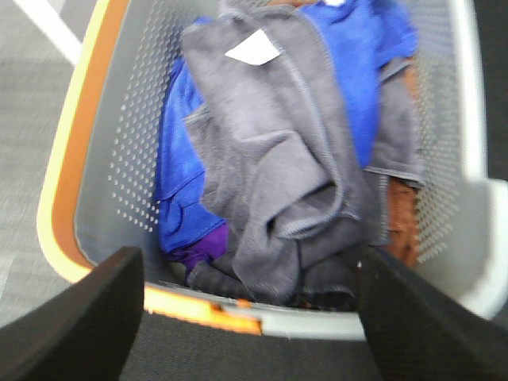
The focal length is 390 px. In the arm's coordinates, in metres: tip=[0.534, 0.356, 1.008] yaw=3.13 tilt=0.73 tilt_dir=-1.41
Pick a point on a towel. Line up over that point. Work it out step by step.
Towel: pixel (270, 159)
Where the gripper would land: (282, 299)
Gap right in the picture ≈ -0.005 m
Gap up in the picture ≈ 0.095 m
Picture right, in the arm's axes = (cos(yaw), sin(yaw)) = (cos(3.13), sin(3.13)) = (-1.000, 0.012)
Picture up, in the arm's axes = (-sin(yaw), cos(yaw)) = (-0.012, -1.000)
Move = gap right · picture right + gap up · picture up = -0.005 · (-1.000, 0.012) + 0.095 · (-0.012, -1.000) = (0.004, -0.095) m
Goal = tip + move = (0.534, 0.356) + (0.004, -0.095) = (0.538, 0.261) m
Length of the move = √(0.004² + (-0.095)²) = 0.095 m
Lined up before moving (within 0.02 m)? 0.095 ≥ 0.02, so no
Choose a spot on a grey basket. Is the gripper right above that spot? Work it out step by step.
Grey basket: pixel (131, 151)
Where the gripper would land: (282, 299)
Gap right in the picture ≈ -0.126 m
Gap up in the picture ≈ 0.120 m
Picture right, in the arm's axes = (cos(yaw), sin(yaw)) = (cos(3.13), sin(3.13)) = (-1.000, 0.012)
Picture up, in the arm's axes = (-sin(yaw), cos(yaw)) = (-0.012, -1.000)
Move = gap right · picture right + gap up · picture up = -0.126 · (-1.000, 0.012) + 0.120 · (-0.012, -1.000) = (0.125, -0.122) m
Goal = tip + move = (0.534, 0.356) + (0.125, -0.122) = (0.659, 0.234) m
Length of the move = √(0.125² + (-0.122)²) = 0.175 m
Lined up (within 0.02 m)? 0.175 ≥ 0.02, so no
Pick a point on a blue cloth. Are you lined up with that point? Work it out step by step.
Blue cloth: pixel (356, 71)
Where the gripper would land: (282, 299)
Gap right in the picture ≈ 0.074 m
Gap up in the picture ≈ 0.217 m
Picture right, in the arm's axes = (cos(yaw), sin(yaw)) = (cos(3.13), sin(3.13)) = (-1.000, 0.012)
Picture up, in the arm's axes = (-sin(yaw), cos(yaw)) = (-0.012, -1.000)
Move = gap right · picture right + gap up · picture up = 0.074 · (-1.000, 0.012) + 0.217 · (-0.012, -1.000) = (-0.077, -0.216) m
Goal = tip + move = (0.534, 0.356) + (-0.077, -0.216) = (0.457, 0.140) m
Length of the move = √((-0.077)² + (-0.216)²) = 0.229 m
Lined up (within 0.02 m)? 0.229 ≥ 0.02, so no
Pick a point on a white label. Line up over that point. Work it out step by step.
White label: pixel (252, 49)
Where the gripper would land: (282, 299)
Gap right in the picture ≈ -0.017 m
Gap up in the picture ≈ 0.185 m
Picture right, in the arm's axes = (cos(yaw), sin(yaw)) = (cos(3.13), sin(3.13)) = (-1.000, 0.012)
Picture up, in the arm's axes = (-sin(yaw), cos(yaw)) = (-0.012, -1.000)
Move = gap right · picture right + gap up · picture up = -0.017 · (-1.000, 0.012) + 0.185 · (-0.012, -1.000) = (0.015, -0.185) m
Goal = tip + move = (0.534, 0.356) + (0.015, -0.185) = (0.549, 0.171) m
Length of the move = √(0.015² + (-0.185)²) = 0.186 m
Lined up before moving (within 0.02 m)? 0.186 ≥ 0.02, so no
